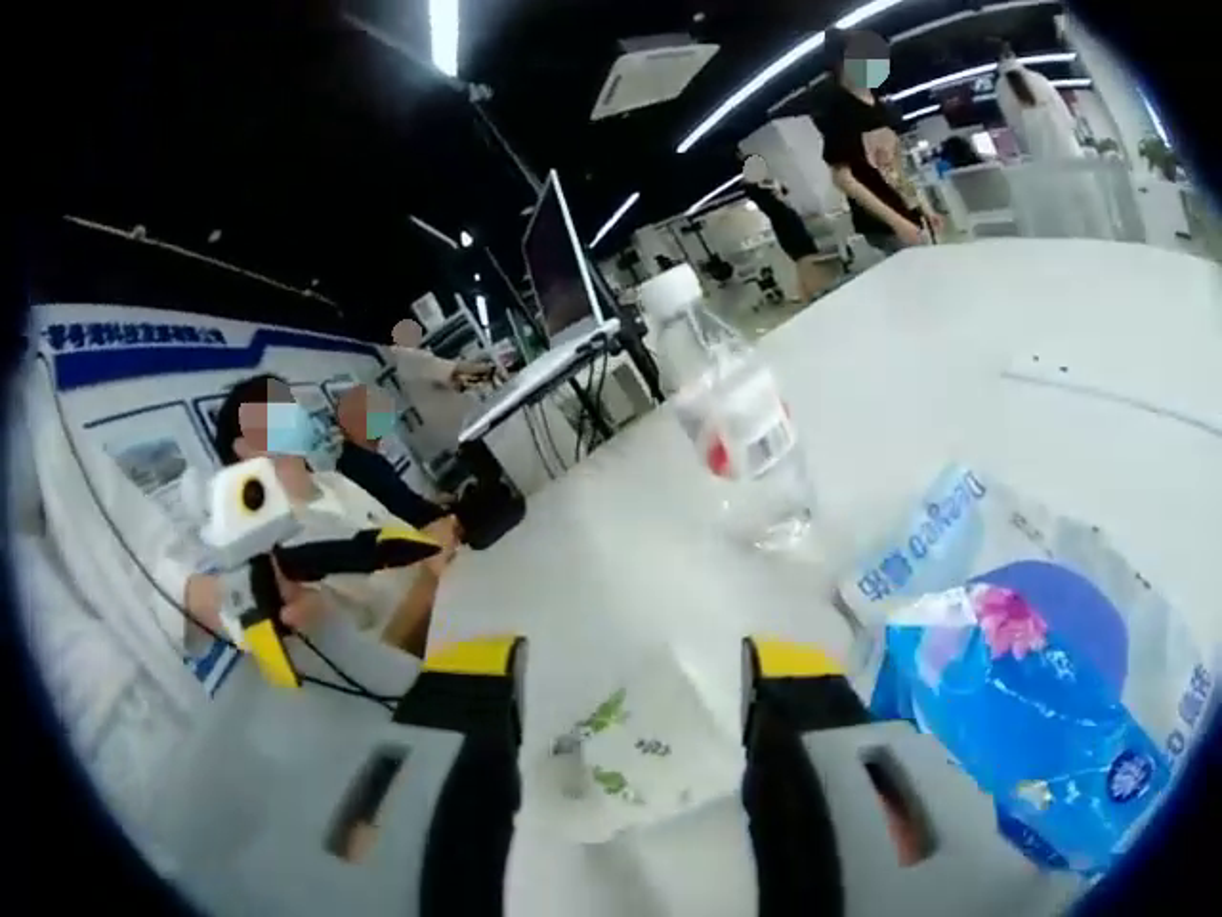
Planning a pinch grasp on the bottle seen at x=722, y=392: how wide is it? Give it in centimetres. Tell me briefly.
Best guess: 5.5 cm.
